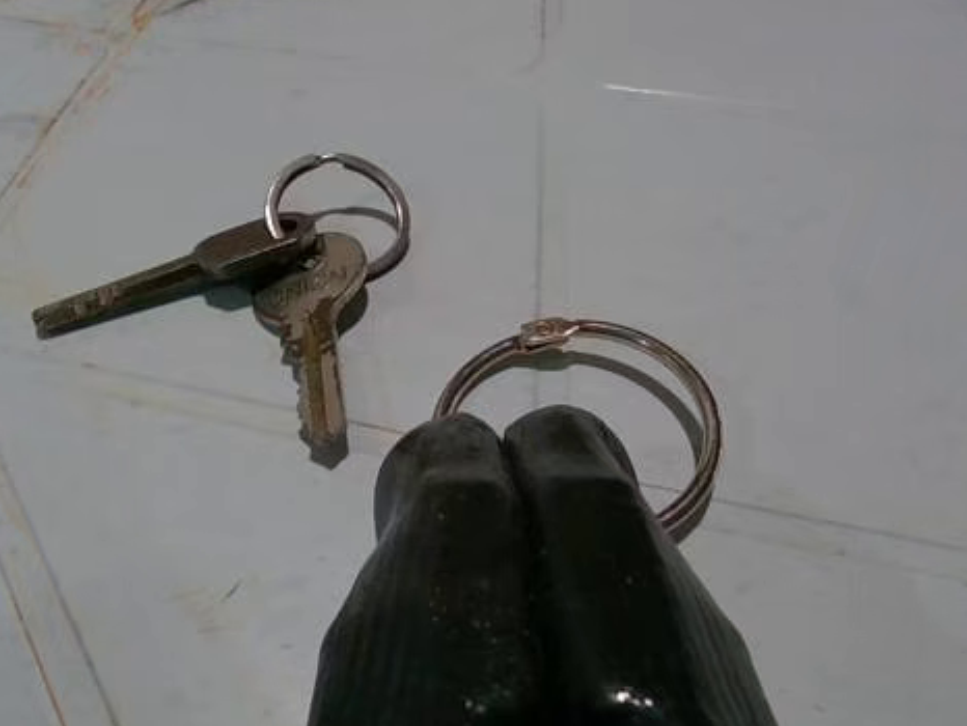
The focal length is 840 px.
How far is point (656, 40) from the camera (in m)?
0.20
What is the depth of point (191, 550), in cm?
10.7
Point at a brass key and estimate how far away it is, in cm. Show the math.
Location: (243, 254)
Edges: (36, 324), (313, 232)
Span in the image = √((313 − 36)² + (324 − 232)²) = 292 px
Actual span ≈ 4.7 cm
Depth = focal length × actual span ÷ span in the image = 840 × 4.7 ÷ 292 = 13.5 cm
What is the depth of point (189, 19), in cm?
21.3
